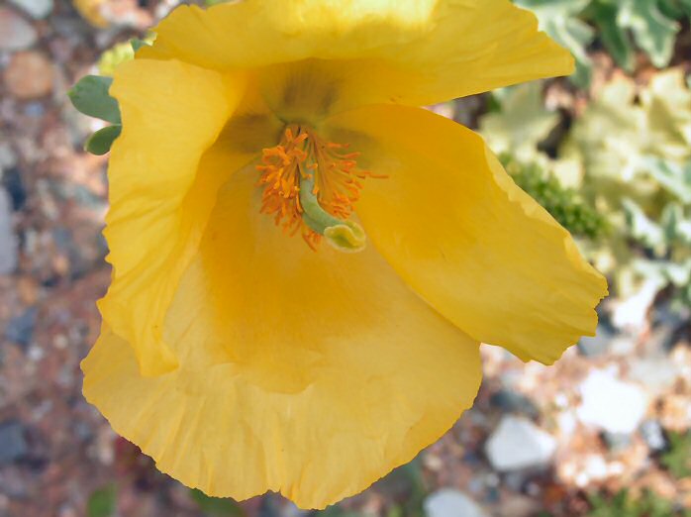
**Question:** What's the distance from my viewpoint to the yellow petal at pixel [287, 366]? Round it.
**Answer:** 16 cm

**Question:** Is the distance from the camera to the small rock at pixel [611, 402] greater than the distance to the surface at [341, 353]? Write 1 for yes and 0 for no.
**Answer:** 1

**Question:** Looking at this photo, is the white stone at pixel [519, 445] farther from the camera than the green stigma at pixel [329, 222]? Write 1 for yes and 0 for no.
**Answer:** 1

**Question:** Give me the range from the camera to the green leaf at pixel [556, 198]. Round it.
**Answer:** 20 cm

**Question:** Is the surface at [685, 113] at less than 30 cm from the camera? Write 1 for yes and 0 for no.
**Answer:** 1

